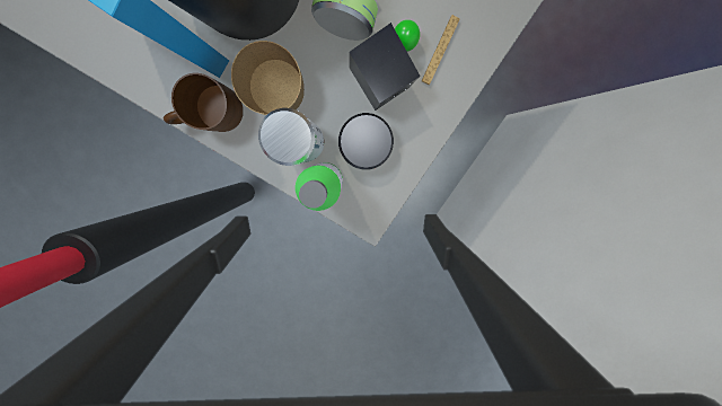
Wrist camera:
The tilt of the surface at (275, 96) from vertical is 90°.
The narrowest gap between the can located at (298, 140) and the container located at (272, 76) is 9 mm.
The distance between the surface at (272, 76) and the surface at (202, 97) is 113 mm.
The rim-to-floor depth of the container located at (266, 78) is 52 mm.
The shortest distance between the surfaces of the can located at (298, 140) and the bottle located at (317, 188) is 9 mm.
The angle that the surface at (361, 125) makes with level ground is 0°.
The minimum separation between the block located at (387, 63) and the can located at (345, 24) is 10 mm.
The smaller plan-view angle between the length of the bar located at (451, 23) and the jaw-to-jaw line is 66°.
